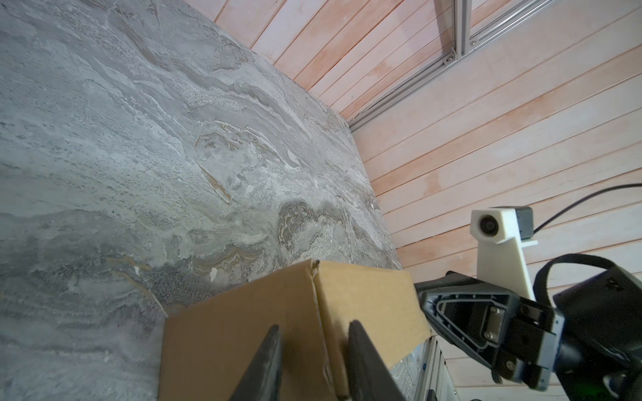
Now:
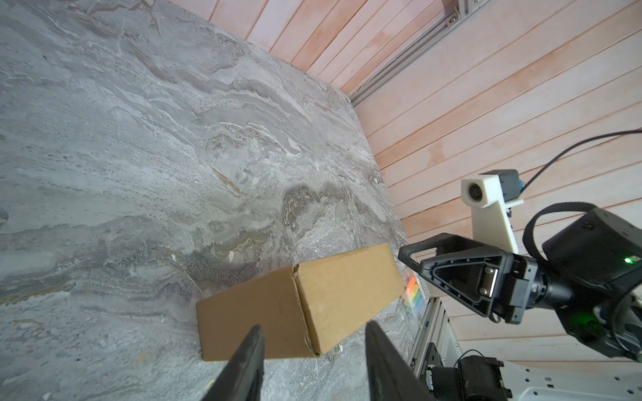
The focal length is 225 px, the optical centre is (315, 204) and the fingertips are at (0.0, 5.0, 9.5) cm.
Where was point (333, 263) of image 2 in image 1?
[358, 273]
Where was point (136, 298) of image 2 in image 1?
[71, 325]
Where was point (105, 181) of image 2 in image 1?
[56, 162]
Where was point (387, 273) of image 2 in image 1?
[413, 306]
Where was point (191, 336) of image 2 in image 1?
[147, 382]
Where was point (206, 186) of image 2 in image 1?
[191, 187]
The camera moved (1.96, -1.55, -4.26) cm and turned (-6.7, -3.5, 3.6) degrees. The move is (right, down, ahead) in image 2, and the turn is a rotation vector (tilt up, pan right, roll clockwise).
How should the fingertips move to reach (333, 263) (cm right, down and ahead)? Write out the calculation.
Match in image 1: (358, 273)
Lens distortion: small
With the camera's turn undone = (358, 273) rotated by (6.7, 3.5, -3.6) degrees = (374, 243)
Shift in x = 374 - 333 = 41 px
Pixels from centre = 374 - 315 = 59 px
Depth = (focal length × move right - pixels from centre × move ahead) / shift = (225 × 1.96 - 59 × (-4.26)) / 41 = (441 - (-251.34)) / 41 = 692.34 / 41 = 16.9 cm
Right of the camera ≈ 1.4 cm
Down from the camera ≈ 4.1 cm
Offset = (right, down, depth) - fingertips = (1.4, 4.1, 16.9) - (0.0, 5.0, 9.5) = (1.4, -0.9, 7.4) cm
Between the fingers? no
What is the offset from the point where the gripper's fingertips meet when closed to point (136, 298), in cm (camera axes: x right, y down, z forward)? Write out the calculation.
Match in image 1: (71, 325)
Lens distortion: small, but non-square pixels can throw off triangulation
Depth by eye ≈ 19.5 cm
Right of the camera ≈ -15.5 cm
Down from the camera ≈ 7.6 cm
Offset = (right, down, depth) - fingertips = (-15.5, 7.6, 19.5) - (0.0, 5.0, 9.5) = (-15.5, 2.6, 10.0) cm
Between the fingers? no
